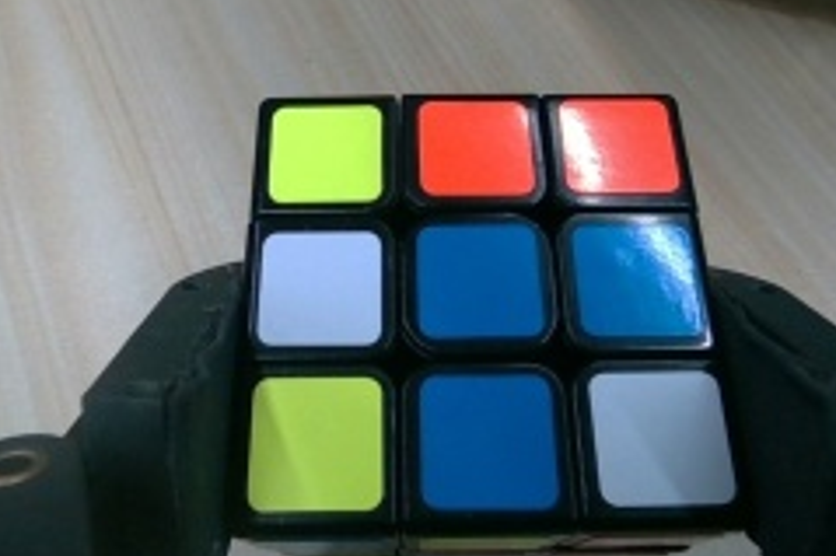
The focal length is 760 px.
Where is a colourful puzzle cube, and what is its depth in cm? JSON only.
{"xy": [480, 421], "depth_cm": 7.4}
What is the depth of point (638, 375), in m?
0.076
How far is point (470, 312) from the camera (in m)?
0.078
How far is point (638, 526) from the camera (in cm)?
7.1
